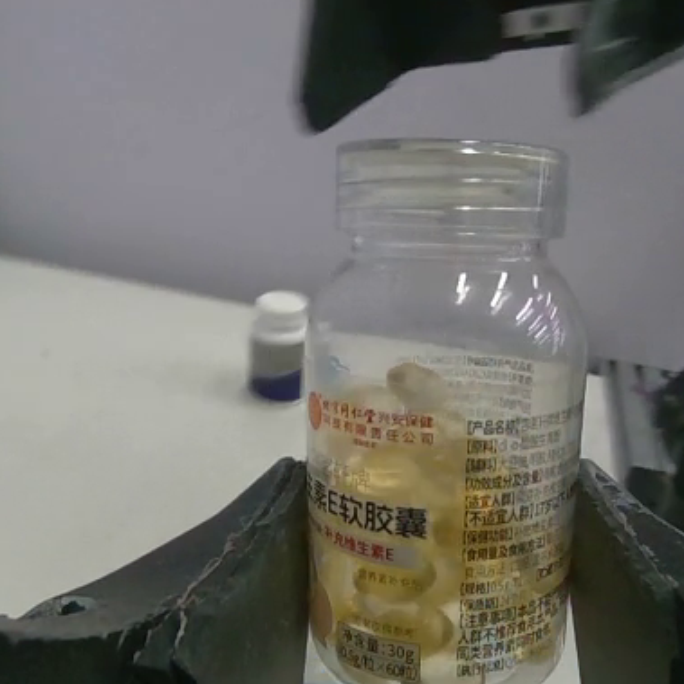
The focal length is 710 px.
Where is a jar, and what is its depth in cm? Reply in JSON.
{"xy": [446, 358], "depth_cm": 10.8}
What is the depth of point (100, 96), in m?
0.705
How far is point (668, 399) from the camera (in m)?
0.466
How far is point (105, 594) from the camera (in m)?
0.078
